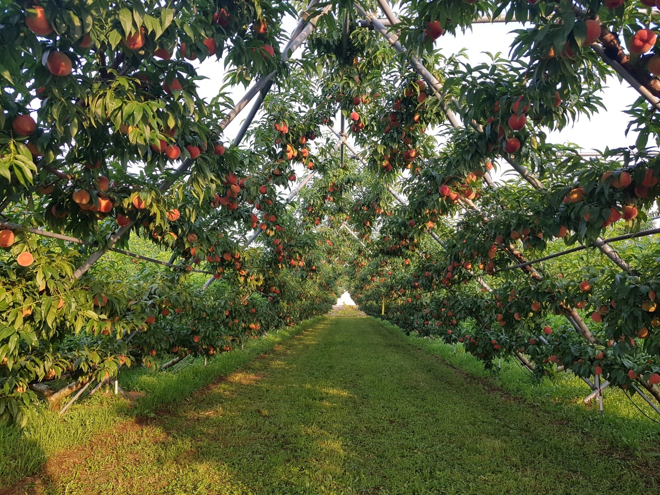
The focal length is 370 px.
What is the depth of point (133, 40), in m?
1.869
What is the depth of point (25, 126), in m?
1.894
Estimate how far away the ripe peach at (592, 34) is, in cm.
168.8
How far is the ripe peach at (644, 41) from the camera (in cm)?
179.9
